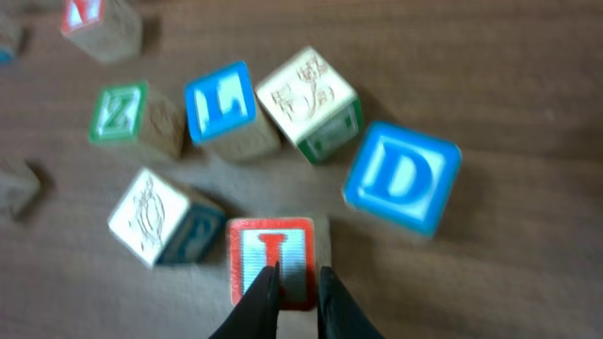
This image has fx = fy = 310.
Seen from the camera, in which direction would pushing the small wooden cube at (101, 26) sideways never bring it nearer to the red-faced cube at (287, 240): right or left?
A. right B. left
B
Sweeping a vertical line from the image's left edge toward its right, would it reach the small wooden cube at (101, 26) before the red-faced cube at (287, 240)?
A. no B. yes
B
If the red-faced cube at (287, 240) and the small wooden cube at (101, 26) swapped places, would the red-faced cube at (287, 240) end up farther from the camera than it is now?
A. yes B. no
A
If the small wooden cube at (101, 26) and the red-faced cube at (287, 240) swapped places, would the small wooden cube at (101, 26) look smaller to the camera afterward?
A. yes B. no
B
